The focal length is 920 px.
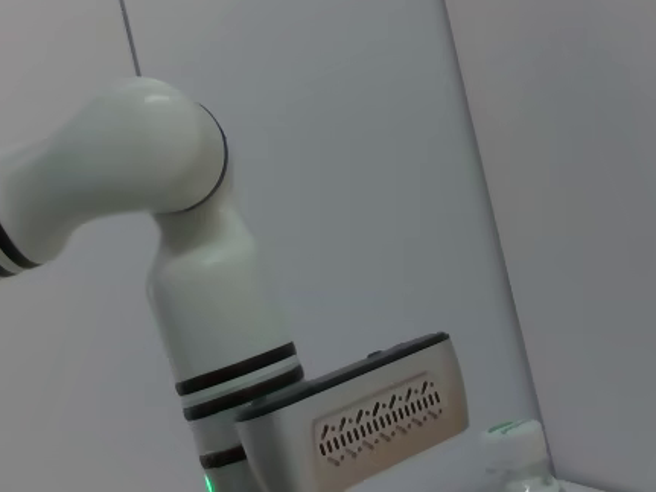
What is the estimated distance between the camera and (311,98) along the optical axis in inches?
37.62

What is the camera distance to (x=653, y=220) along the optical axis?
2.465ft

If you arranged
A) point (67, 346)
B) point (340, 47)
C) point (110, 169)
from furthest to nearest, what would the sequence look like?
point (340, 47), point (67, 346), point (110, 169)

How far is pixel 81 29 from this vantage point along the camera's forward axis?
34.83 inches

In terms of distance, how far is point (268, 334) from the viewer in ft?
1.401

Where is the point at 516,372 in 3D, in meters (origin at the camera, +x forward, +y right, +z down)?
(1.017, 0.209, 0.141)

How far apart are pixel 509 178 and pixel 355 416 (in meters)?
0.601

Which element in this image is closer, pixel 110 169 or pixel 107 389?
pixel 110 169

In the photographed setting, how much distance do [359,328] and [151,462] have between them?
24.0 centimetres

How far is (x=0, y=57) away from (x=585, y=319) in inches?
23.45

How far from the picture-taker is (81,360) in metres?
0.871

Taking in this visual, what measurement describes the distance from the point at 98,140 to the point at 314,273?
558 millimetres

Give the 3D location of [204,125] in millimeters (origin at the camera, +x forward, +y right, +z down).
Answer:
(418, -55, -54)

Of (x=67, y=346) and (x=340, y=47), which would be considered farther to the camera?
(x=340, y=47)

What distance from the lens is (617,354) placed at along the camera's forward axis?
2.768 feet

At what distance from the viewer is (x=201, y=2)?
923mm

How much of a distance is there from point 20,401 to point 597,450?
0.548 meters

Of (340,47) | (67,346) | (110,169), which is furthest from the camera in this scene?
(340,47)

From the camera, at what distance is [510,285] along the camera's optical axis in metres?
1.018

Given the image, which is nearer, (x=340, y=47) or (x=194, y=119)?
(x=194, y=119)

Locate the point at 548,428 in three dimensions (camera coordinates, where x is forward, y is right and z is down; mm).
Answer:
(1000, 241, 199)

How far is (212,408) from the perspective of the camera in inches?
16.38

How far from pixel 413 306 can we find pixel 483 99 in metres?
0.234
